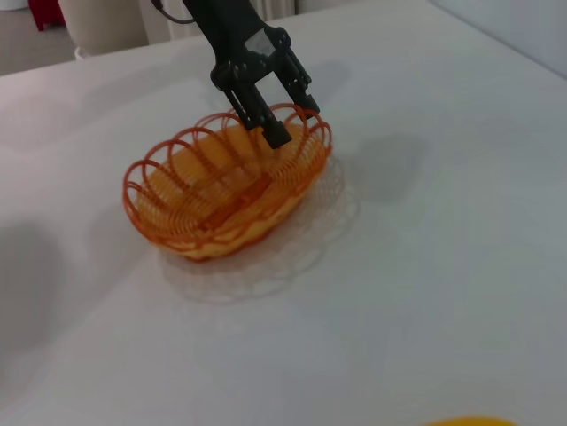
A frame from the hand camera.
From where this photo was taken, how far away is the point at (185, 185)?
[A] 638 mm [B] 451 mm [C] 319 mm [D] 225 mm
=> [B] 451 mm
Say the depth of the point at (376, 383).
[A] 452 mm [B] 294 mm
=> [B] 294 mm
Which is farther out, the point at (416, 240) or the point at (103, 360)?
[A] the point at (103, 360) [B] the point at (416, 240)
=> [B] the point at (416, 240)
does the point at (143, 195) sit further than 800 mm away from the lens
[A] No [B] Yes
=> [A] No
